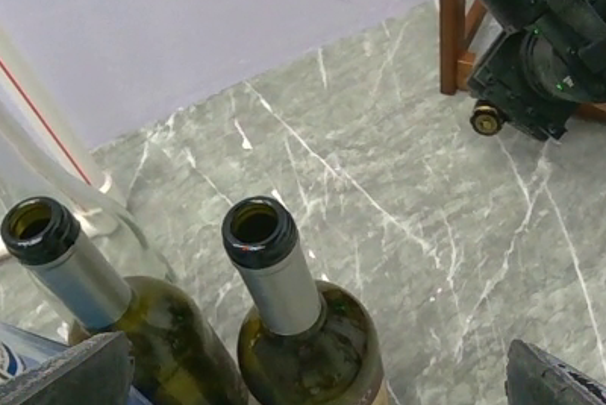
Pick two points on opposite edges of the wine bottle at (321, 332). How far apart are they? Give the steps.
Actual span ≈ 7.1 cm
Endpoints: (246, 381), (363, 305)
Span in the image = √((363 - 246)² + (381 - 305)²) = 140 px
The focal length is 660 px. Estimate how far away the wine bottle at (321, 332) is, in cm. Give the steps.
Depth = focal length · actual span / span in the image = 660 · 7.1 / 140 = 33.5 cm
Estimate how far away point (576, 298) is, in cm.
53.7
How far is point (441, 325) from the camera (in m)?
0.54
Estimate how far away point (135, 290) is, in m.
0.33
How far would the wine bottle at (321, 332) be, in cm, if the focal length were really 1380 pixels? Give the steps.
Depth = focal length · actual span / span in the image = 1380 · 7.1 / 140 = 70.0 cm
